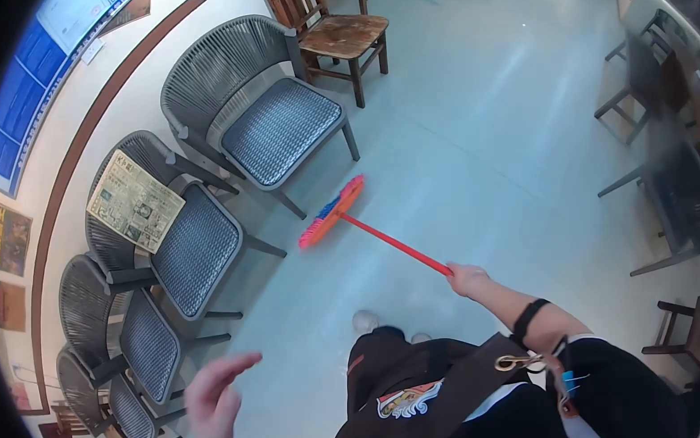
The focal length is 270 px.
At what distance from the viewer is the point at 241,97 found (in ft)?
4.215

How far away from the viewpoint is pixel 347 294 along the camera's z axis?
4.202ft

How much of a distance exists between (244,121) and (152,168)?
1.483 feet

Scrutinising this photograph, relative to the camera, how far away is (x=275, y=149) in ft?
3.341

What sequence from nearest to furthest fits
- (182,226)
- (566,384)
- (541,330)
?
(566,384), (541,330), (182,226)

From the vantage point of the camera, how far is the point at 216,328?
4.078 ft

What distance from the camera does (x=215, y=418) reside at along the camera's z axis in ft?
0.571

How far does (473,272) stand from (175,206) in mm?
1157

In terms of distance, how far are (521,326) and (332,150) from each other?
108.6 cm

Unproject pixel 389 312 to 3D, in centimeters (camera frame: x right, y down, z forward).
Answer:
(17.9, 43.7, 122.4)

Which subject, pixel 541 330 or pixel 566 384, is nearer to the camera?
pixel 566 384

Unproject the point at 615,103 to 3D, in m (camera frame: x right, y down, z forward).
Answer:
(1.561, -0.757, 0.952)

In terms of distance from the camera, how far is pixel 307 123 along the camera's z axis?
1.018 metres

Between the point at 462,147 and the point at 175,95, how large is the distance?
185.3cm

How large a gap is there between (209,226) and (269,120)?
491 millimetres

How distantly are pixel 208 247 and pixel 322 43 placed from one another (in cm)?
104.0

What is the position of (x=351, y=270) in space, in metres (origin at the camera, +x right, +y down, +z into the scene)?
(0.008, 0.266, 1.408)

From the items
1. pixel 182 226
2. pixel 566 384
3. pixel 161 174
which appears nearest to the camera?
pixel 566 384

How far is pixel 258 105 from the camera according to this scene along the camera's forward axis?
3.651 feet

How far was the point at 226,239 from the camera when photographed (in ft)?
3.119

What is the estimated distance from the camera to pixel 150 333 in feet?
2.933

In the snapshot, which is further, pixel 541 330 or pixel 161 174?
pixel 161 174
